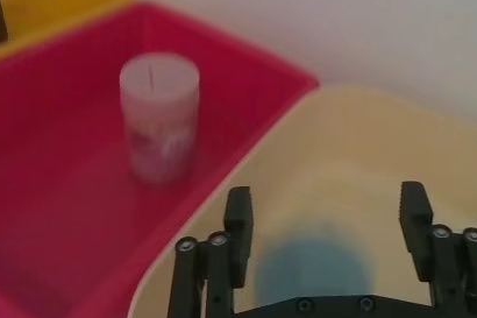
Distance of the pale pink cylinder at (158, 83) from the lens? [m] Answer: 0.292
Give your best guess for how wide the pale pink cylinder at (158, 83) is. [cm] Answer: 4.4
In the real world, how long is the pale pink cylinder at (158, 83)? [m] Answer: 0.092
